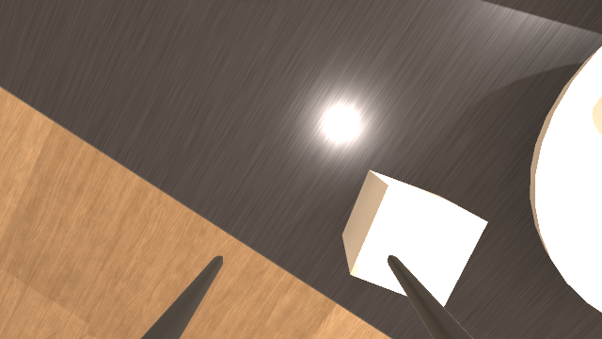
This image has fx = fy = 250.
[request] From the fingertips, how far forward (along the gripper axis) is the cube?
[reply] Approximately 0.9 cm
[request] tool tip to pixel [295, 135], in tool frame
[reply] Left: 0.5 cm, up: 4.9 cm and forward: 5.7 cm
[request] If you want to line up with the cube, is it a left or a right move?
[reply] Right
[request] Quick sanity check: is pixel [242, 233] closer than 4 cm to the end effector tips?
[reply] No
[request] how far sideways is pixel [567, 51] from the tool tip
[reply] Right: 13.8 cm
